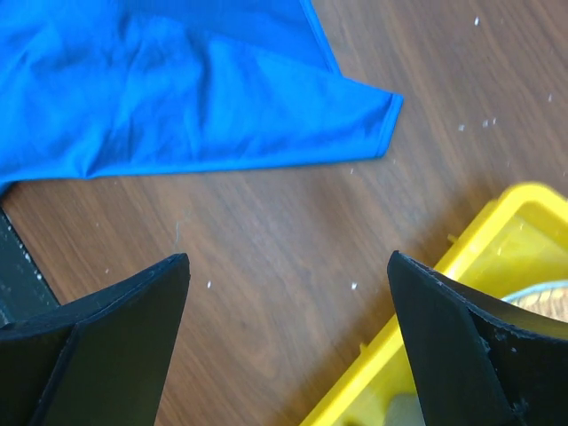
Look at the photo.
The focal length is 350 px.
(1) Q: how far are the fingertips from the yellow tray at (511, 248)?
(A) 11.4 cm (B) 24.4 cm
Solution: (B) 24.4 cm
